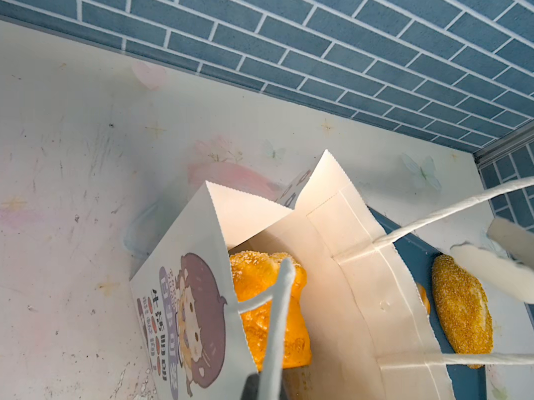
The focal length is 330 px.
The Euclidean distance from the gripper fingertips to the white paper bag at column 196, row 344 is 12 centimeters.
